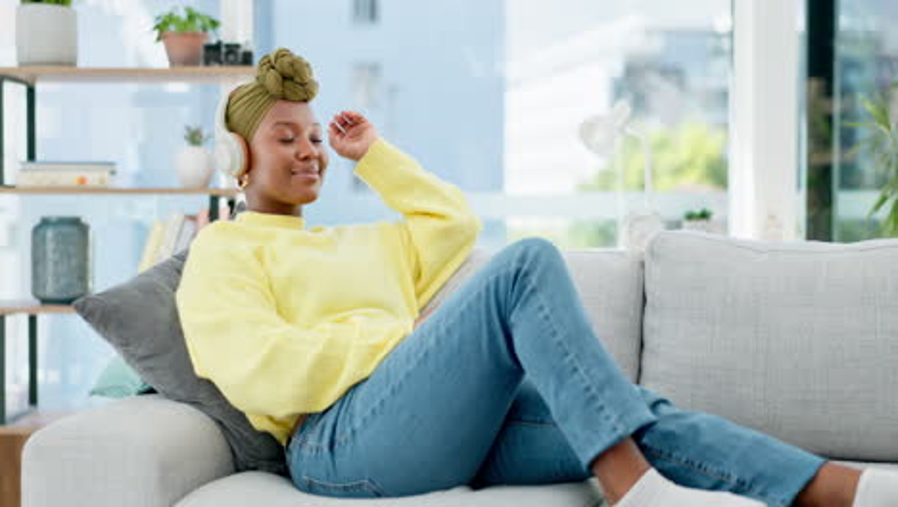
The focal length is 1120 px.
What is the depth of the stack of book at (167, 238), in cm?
349.4
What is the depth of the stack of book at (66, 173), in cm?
345.1
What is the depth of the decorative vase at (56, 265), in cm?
344.5
